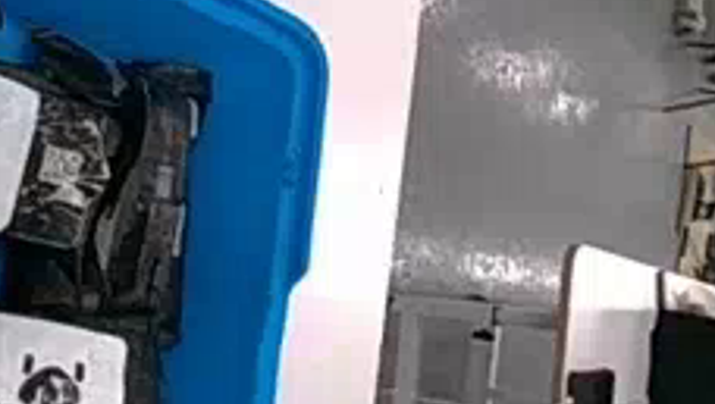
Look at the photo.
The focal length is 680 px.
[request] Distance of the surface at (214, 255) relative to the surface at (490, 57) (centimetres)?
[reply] 213.0 centimetres
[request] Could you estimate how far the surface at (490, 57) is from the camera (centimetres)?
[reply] 234.2 centimetres
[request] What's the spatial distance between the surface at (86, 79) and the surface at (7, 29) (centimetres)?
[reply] 3.9 centimetres
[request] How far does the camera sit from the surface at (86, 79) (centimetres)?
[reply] 28.8 centimetres
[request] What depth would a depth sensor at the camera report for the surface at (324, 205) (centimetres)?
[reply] 45.0 centimetres
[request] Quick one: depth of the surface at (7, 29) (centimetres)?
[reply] 27.4 centimetres
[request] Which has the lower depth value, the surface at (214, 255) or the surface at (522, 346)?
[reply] the surface at (214, 255)
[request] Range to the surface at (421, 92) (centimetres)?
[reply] 202.3 centimetres
